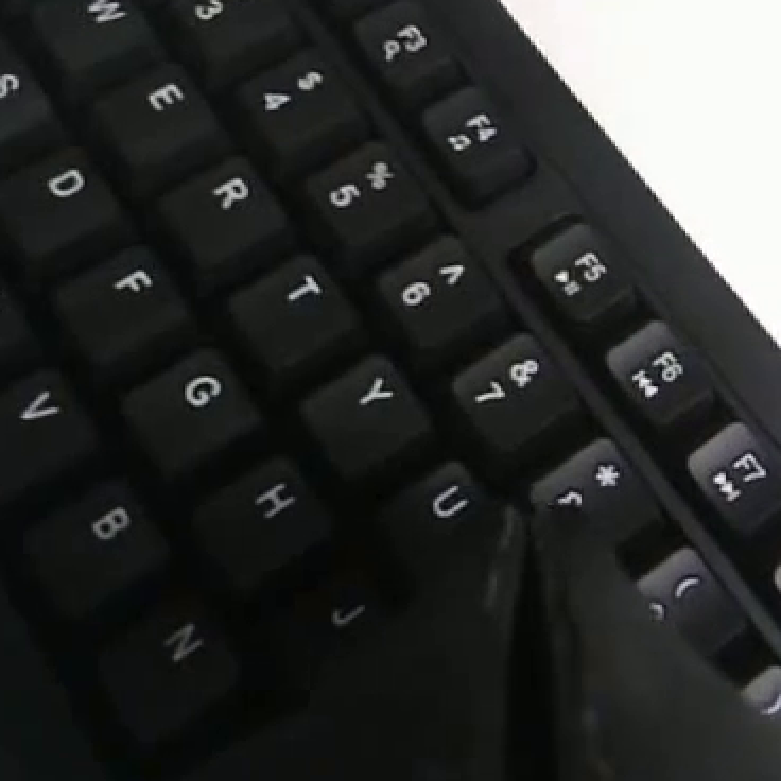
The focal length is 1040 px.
- What is the current distance between the fingertips and the keyboard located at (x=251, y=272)?
- 0.067 m
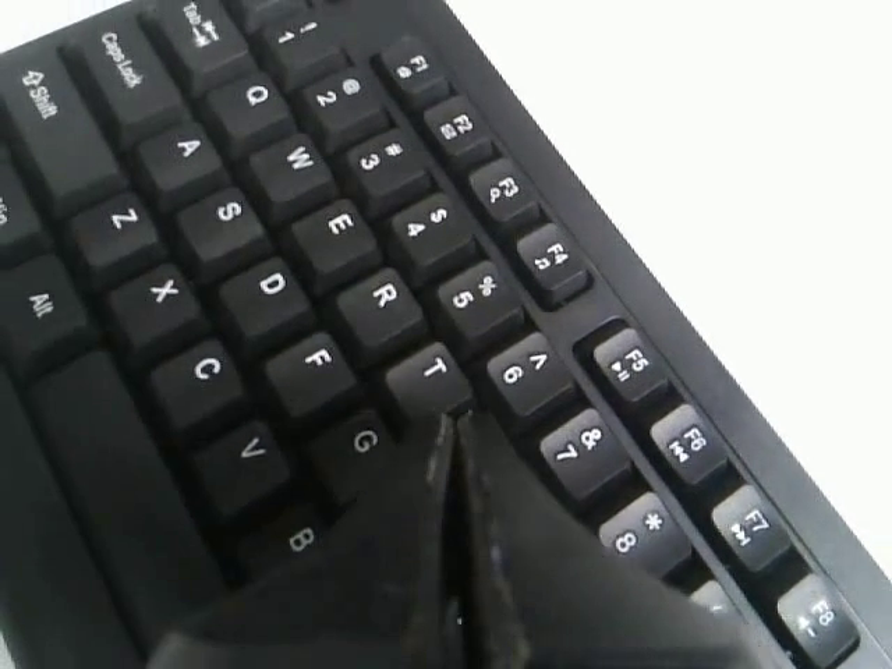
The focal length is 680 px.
- What is the current distance between the fingertips and the keyboard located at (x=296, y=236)?
- 0.064 m
